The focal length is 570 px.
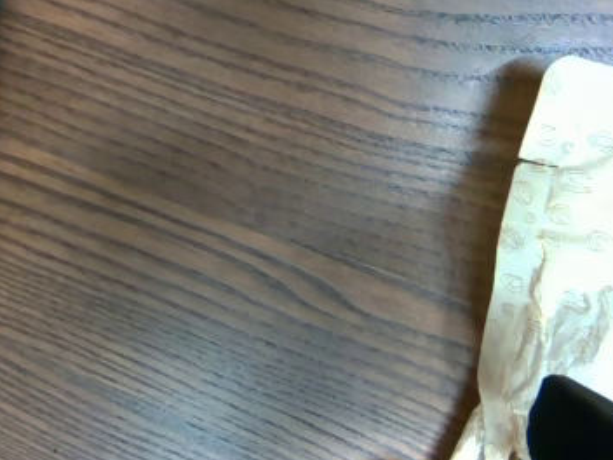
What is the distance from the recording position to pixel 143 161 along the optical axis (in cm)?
17.6

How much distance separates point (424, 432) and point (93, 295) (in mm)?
118

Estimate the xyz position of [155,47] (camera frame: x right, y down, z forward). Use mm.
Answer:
(-46, -56, 168)

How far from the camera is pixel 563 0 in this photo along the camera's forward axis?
158 mm

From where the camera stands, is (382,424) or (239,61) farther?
(382,424)

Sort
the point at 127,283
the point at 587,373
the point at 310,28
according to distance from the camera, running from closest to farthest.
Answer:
the point at 587,373, the point at 310,28, the point at 127,283

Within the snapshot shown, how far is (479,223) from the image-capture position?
17.2 centimetres

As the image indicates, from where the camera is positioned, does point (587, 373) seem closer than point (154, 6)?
Yes

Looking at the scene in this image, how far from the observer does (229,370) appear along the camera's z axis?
7.45 inches

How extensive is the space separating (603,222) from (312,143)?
0.079 meters

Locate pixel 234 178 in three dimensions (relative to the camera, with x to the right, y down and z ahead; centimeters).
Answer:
(-2.3, -1.6, 17.5)

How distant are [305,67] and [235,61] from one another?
0.021 meters

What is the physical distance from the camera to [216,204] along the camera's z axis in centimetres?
17.7

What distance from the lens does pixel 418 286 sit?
17.8cm

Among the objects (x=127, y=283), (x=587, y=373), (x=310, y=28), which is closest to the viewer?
(x=587, y=373)

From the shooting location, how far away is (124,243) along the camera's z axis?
0.182 m

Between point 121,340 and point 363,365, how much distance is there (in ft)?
0.267

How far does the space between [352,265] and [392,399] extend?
0.151 ft

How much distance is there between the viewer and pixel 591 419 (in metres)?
0.085

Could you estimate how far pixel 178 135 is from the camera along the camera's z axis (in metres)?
0.173

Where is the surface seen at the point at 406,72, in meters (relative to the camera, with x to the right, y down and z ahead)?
(0.028, -0.046, 0.165)

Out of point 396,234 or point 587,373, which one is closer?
point 587,373

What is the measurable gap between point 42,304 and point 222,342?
0.211 feet
